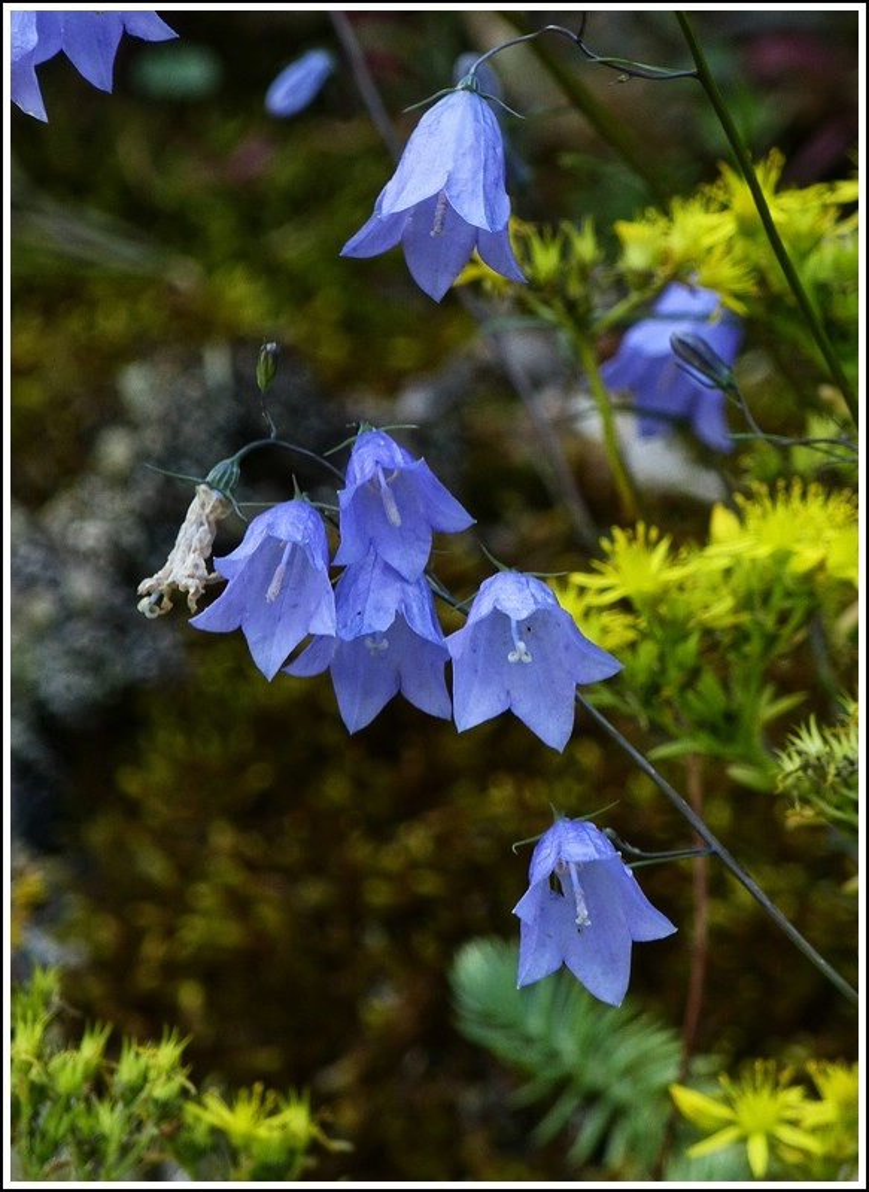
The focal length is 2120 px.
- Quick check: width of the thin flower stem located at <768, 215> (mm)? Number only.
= 1
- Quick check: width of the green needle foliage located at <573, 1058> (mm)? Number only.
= 18
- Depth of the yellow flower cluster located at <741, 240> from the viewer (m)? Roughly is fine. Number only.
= 0.26
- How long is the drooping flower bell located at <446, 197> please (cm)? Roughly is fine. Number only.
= 2
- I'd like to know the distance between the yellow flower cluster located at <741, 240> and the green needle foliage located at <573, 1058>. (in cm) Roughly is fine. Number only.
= 11
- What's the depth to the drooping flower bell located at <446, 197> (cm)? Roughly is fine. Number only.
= 22
